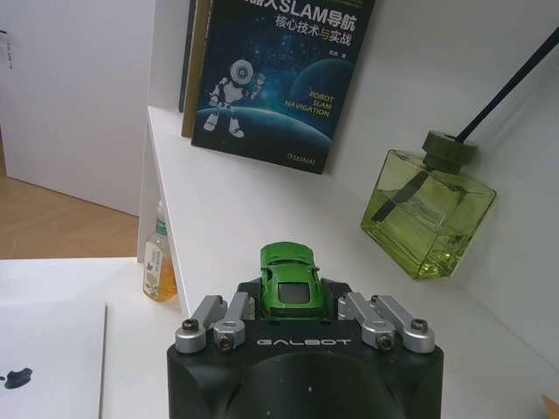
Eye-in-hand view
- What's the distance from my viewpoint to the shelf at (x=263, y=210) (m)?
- 0.348 m.
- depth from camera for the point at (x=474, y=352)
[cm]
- The camera is 23.4 cm from the point at (x=474, y=352).
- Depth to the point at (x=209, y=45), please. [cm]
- It's 41.7 cm away.
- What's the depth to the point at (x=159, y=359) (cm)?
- Maybe 55.1 cm.
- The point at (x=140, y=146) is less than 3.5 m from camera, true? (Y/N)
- Y
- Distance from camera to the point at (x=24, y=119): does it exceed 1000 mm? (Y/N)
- Y
